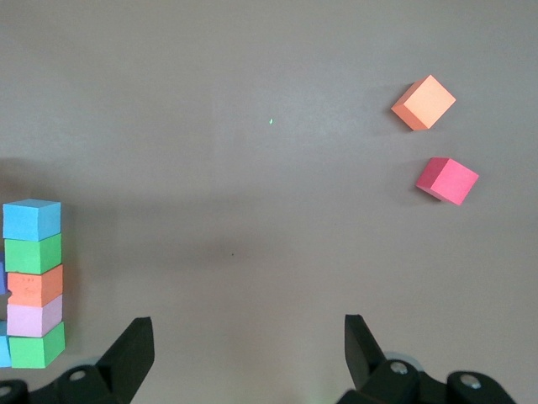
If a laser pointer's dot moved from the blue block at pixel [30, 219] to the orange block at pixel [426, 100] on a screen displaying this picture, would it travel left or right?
Right.
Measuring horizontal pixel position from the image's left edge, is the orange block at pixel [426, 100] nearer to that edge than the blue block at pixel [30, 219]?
No.
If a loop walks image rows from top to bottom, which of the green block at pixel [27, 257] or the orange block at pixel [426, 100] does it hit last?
The green block.
